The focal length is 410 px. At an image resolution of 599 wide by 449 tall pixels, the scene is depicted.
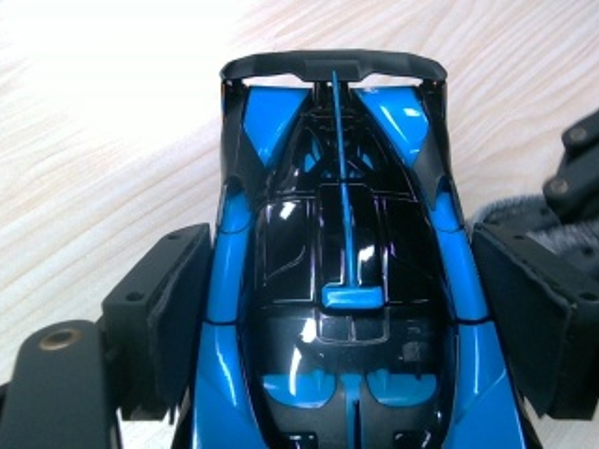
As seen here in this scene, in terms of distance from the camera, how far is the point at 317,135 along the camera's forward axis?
0.10 meters

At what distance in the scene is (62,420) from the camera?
4.9 cm

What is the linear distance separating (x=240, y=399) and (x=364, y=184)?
5.2cm

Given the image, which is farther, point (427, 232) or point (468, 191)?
point (468, 191)

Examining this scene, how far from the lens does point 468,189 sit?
0.24 m

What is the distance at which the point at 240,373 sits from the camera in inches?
3.14

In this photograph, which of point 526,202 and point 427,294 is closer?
point 427,294

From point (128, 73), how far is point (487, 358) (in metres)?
0.27

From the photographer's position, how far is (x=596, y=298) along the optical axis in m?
0.06

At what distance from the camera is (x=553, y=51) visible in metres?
0.30

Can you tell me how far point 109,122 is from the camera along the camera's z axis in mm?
244

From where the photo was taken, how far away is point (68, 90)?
0.25 m

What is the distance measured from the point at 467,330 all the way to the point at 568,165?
9.8 centimetres

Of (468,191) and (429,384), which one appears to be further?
(468,191)

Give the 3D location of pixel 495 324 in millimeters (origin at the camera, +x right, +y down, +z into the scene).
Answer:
(40, 21, 83)

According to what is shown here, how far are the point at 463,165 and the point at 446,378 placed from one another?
0.20m

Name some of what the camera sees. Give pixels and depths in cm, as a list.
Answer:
- blue toy car (345, 281): 8.6 cm

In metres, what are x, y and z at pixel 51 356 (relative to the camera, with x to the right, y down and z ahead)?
(-0.037, 0.020, 0.060)
